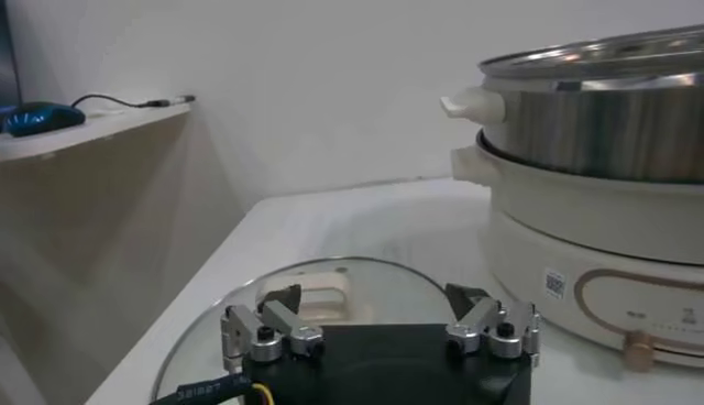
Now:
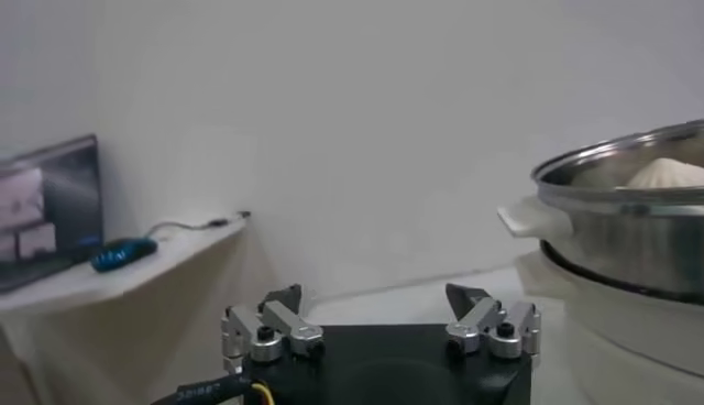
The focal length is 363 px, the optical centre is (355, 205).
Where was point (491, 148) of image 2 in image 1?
[452, 51]
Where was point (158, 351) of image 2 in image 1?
[98, 236]
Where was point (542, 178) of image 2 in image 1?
[490, 70]
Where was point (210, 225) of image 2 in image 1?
[149, 104]
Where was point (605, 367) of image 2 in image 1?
[512, 246]
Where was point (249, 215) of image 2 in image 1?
[193, 99]
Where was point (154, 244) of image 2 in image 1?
[81, 114]
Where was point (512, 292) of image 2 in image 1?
[450, 196]
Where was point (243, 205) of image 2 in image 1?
[187, 88]
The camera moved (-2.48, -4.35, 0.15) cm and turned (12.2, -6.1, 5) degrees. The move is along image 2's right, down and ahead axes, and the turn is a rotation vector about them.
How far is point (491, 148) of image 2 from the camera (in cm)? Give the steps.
Same point in image 1: (452, 51)
Lens distortion: small
Without the rotation = (452, 51) rotated by (-12.2, 6.1, -5) degrees = (477, 123)
Shift in y = 123 − 148 = -25 px
Pixels from centre = 123 − 205 = -82 px
Depth = (focal length × move down − pixels from centre × move ahead) / shift = (363 × (-4.35) − (-82) × 0.15) / (-25) = (-1579.05 − (-12.3)) / (-25) = -1566.75 / (-25) = 62.7 cm
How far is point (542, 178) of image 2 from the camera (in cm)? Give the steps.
Same point in image 1: (490, 70)
Lens distortion: small
Without the rotation = (490, 70) rotated by (-12.2, 6.1, -5) degrees = (518, 136)
Shift in y = 136 − 178 = -42 px
Pixels from centre = 136 − 205 = -69 px
Depth = (focal length × move down − pixels from centre × move ahead) / shift = (363 × (-4.35) − (-69) × 0.15) / (-42) = (-1579.05 − (-10.35)) / (-42) = -1568.7 / (-42) = 37.4 cm
